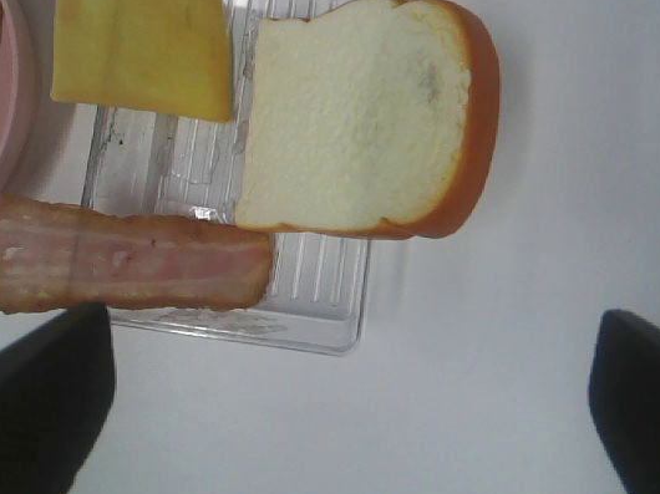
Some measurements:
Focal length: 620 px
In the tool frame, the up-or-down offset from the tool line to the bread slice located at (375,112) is 9 mm up.
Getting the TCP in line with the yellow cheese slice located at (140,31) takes 99 mm to the left and 37 mm up.
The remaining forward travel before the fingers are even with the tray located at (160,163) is 219 mm.
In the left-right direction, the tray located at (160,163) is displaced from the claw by 101 mm to the left.
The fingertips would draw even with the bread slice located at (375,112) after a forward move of 156 mm.
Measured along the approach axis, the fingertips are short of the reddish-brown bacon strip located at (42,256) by 140 mm.
